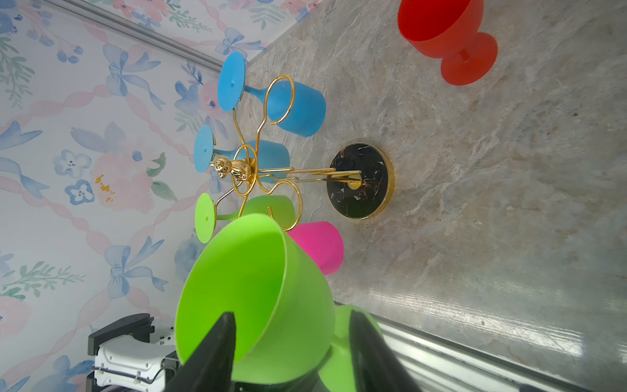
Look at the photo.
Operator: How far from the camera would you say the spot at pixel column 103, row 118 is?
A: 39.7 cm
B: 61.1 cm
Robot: B
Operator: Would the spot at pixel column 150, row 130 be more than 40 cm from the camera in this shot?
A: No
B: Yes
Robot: B
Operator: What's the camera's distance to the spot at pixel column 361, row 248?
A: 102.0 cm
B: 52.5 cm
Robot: B
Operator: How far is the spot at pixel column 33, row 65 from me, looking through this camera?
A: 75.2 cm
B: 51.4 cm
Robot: B
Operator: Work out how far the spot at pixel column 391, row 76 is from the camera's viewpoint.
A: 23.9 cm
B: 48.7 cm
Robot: B
